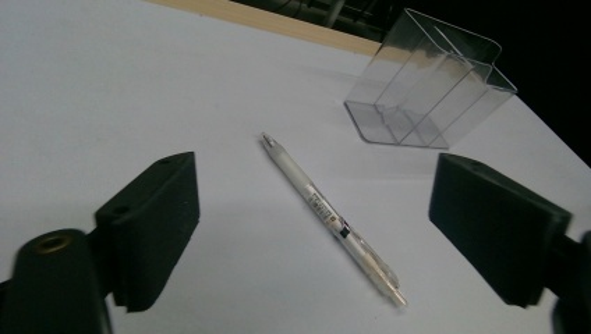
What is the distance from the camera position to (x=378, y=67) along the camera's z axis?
0.887ft

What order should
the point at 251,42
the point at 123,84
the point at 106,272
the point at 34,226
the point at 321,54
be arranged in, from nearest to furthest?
the point at 106,272
the point at 34,226
the point at 123,84
the point at 251,42
the point at 321,54

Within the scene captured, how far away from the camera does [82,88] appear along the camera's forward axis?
19.7 cm

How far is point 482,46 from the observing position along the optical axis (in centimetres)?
29.9

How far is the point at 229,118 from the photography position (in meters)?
0.233

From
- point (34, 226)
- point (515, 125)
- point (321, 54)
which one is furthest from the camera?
point (515, 125)

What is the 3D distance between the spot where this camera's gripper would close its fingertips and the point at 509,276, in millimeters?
62

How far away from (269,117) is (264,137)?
0.030 meters

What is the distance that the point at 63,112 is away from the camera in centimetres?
18.1

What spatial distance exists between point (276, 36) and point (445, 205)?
0.305 metres

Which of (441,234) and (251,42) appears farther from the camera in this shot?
(251,42)

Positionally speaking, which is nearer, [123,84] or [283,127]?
[123,84]

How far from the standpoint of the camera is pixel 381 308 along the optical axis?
0.605ft

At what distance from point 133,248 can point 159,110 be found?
0.555 ft

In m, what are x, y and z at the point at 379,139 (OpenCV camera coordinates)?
(0.081, -0.027, 0.292)

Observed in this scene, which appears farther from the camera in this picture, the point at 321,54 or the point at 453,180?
the point at 321,54

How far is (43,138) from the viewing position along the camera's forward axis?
0.547ft

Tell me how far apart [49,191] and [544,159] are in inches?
22.46

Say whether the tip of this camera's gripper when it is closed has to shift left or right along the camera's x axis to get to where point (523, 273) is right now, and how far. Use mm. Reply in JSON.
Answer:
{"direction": "right", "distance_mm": 45}

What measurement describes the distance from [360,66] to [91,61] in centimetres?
29.0

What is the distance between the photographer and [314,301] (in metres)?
0.170

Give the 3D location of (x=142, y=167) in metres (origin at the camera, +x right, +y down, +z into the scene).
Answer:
(-0.091, 0.000, 0.180)

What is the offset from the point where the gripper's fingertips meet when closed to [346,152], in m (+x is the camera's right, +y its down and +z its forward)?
(0.035, -0.015, 0.153)

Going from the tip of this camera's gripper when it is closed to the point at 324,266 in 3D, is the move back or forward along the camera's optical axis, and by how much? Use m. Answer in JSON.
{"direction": "forward", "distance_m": 0.075}

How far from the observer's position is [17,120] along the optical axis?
16.7cm

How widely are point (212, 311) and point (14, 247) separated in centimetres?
9.2

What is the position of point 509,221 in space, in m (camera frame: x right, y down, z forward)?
(0.054, 0.014, 0.075)
